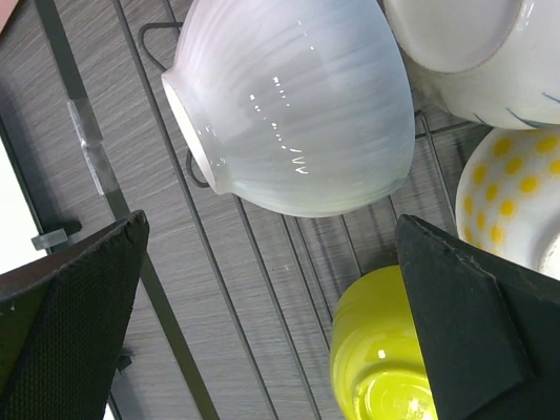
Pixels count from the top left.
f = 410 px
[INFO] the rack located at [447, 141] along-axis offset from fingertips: 3 in
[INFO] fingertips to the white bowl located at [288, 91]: 2 in
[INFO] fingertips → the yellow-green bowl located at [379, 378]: 4 in
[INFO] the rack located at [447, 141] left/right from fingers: 4 in to the right
